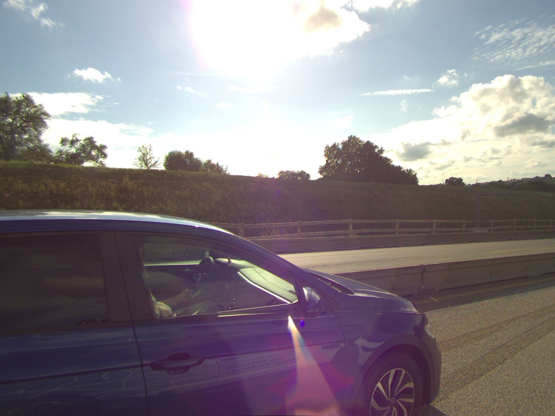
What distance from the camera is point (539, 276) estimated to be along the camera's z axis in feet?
25.6

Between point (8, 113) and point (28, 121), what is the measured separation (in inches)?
131

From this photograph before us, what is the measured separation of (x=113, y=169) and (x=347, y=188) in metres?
41.0

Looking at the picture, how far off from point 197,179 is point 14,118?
96.1 feet

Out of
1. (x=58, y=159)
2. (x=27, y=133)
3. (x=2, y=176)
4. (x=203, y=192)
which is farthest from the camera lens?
(x=27, y=133)

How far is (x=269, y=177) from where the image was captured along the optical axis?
196ft

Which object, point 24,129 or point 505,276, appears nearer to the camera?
point 505,276

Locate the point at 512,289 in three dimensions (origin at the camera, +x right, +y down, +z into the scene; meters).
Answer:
(4.60, 1.53, 6.62)

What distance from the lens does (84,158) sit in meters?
53.4

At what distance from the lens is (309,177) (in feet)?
216

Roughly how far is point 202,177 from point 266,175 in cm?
1276

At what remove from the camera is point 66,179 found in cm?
4172

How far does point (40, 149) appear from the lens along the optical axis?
196 feet

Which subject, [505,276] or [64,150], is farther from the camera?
[64,150]

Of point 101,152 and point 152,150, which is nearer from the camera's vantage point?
point 101,152

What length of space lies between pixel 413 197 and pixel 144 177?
55.4 m

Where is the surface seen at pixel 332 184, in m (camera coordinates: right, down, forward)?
(10.58, -4.32, 66.11)

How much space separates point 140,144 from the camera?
61482 mm

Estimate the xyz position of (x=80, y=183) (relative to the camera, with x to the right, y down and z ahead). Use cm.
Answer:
(-2406, -293, 4205)

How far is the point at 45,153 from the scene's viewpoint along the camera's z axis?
2026 inches

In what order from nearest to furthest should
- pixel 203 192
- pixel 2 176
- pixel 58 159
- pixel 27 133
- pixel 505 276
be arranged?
pixel 505 276 < pixel 2 176 < pixel 203 192 < pixel 58 159 < pixel 27 133

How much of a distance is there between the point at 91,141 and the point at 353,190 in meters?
46.4

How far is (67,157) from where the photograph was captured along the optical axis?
177ft
